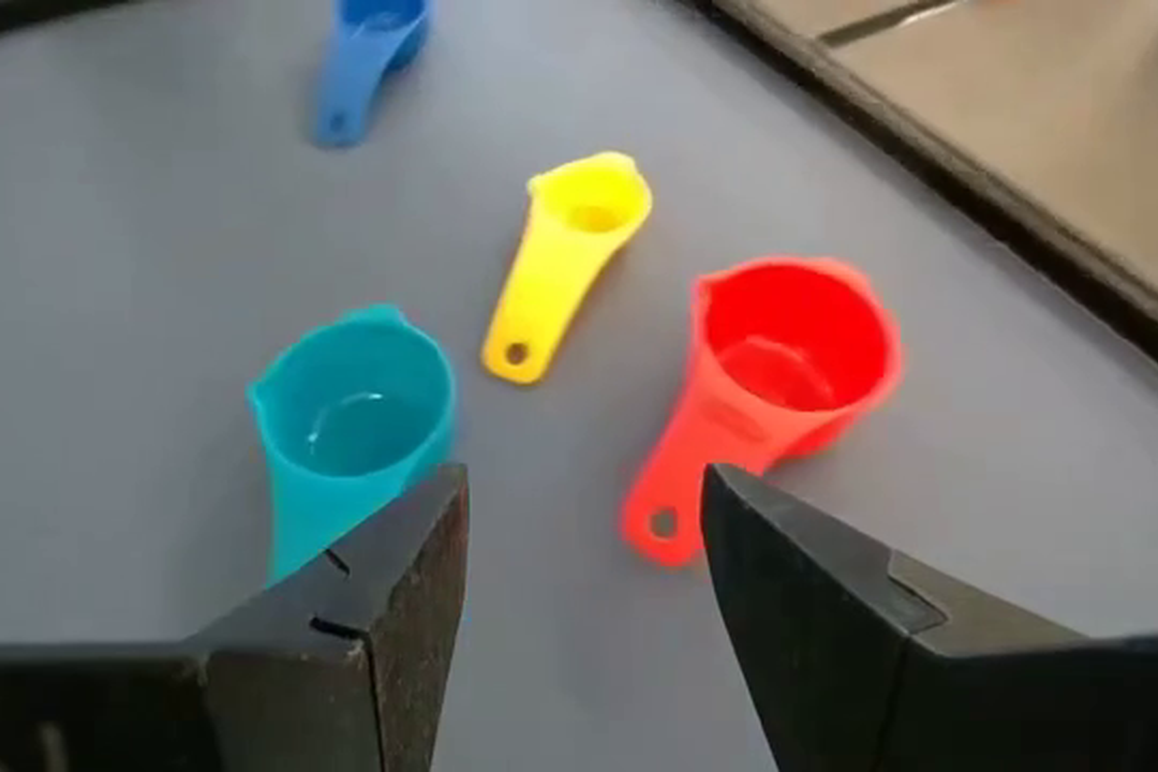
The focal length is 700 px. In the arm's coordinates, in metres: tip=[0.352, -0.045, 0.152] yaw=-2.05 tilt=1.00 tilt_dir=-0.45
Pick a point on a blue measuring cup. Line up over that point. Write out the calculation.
Blue measuring cup: at (352, 397)
Going straight down, the gripper lands at: (583, 727)
Error right in the image: about -0.095 m
Error up in the image: about 0.126 m
Image right, in the arm's axes = (cos(yaw), sin(yaw)) = (cos(-2.05), sin(-2.05)) = (-0.461, -0.887)
Image up, in the arm's axes = (-sin(yaw), cos(yaw)) = (0.887, -0.461)
Move = error right * image right + error up * image up = -0.095 * (-0.461, -0.887) + 0.126 * (0.887, -0.461) = (0.156, 0.026) m
Target = tip + move = (0.352, -0.045) + (0.156, 0.026) = (0.508, -0.019) m
Length of the move = sqrt(0.156^2 + 0.026^2) = 0.158 m
Lined up to begin with (within 0.02 m)? 0.158 >= 0.02, so no
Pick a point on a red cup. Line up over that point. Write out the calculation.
Red cup: at (794, 363)
Going straight down, the gripper lands at: (583, 727)
Error right in the image: about 0.099 m
Error up in the image: about 0.144 m
Image right, in the arm's axes = (cos(yaw), sin(yaw)) = (cos(-2.05), sin(-2.05)) = (-0.461, -0.887)
Image up, in the arm's axes = (-sin(yaw), cos(yaw)) = (0.887, -0.461)
Move = error right * image right + error up * image up = 0.099 * (-0.461, -0.887) + 0.144 * (0.887, -0.461) = (0.082, -0.154) m
Target = tip + move = (0.352, -0.045) + (0.082, -0.154) = (0.434, -0.199) m
Length of the move = sqrt(0.082^2 + (-0.154)^2) = 0.174 m
Lined up to begin with (within 0.02 m)? 0.174 >= 0.02, so no
